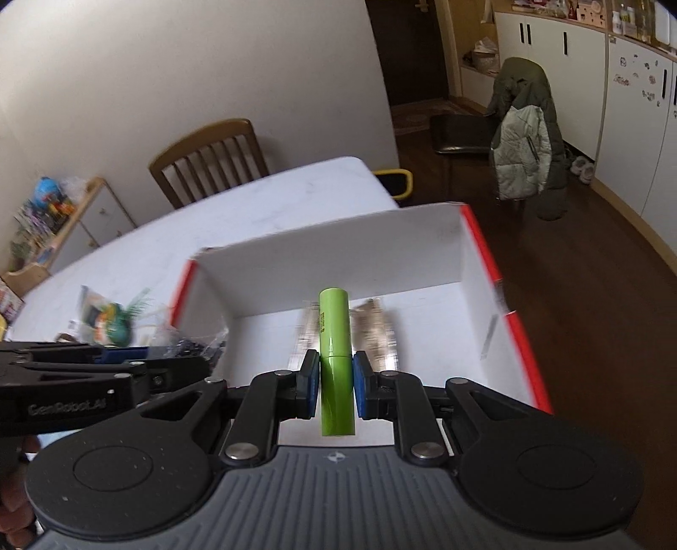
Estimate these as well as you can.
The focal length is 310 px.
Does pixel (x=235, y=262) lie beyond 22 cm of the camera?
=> yes
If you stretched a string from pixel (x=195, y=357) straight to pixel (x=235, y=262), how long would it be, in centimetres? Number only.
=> 16.8
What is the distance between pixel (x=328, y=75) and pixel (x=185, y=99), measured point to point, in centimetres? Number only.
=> 56.2
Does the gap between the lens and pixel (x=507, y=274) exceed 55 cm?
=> yes
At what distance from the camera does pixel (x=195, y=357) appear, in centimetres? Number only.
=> 16.1
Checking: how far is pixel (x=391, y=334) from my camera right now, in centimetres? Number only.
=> 28.6
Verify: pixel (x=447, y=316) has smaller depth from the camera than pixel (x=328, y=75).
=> yes
